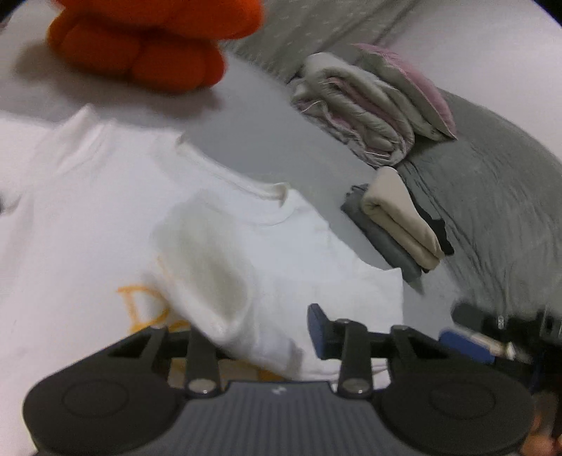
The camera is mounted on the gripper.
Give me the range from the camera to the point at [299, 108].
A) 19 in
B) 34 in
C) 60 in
B) 34 in
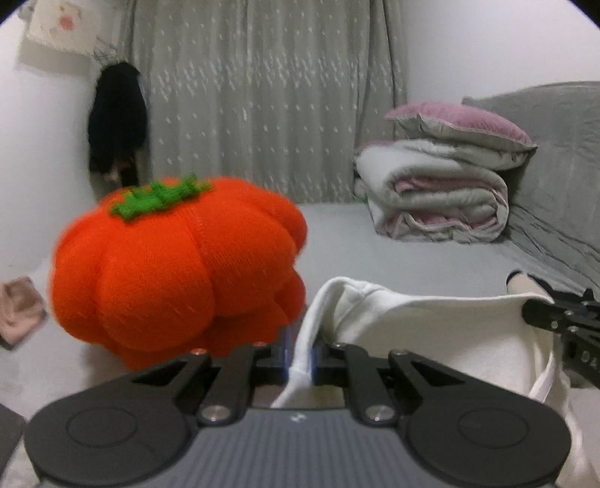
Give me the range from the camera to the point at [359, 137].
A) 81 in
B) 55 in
A) 81 in
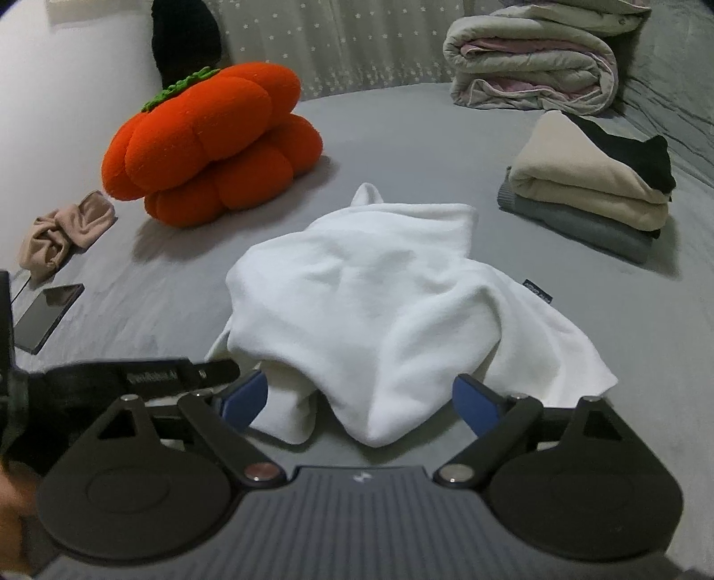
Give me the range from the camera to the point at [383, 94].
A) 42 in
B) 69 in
A) 42 in
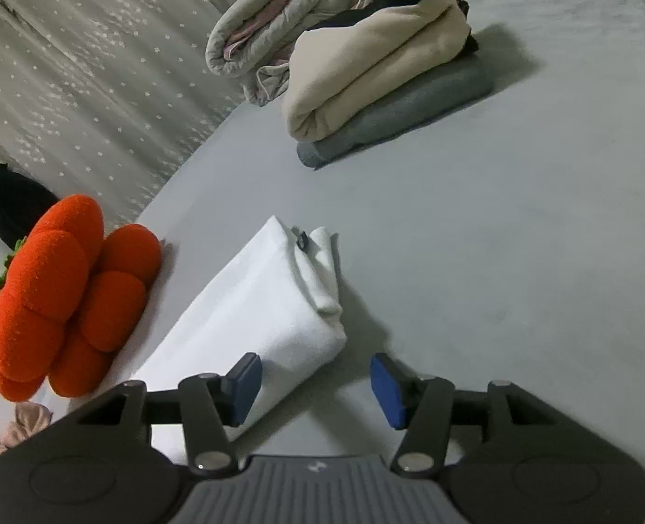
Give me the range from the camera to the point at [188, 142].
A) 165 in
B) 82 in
B) 82 in
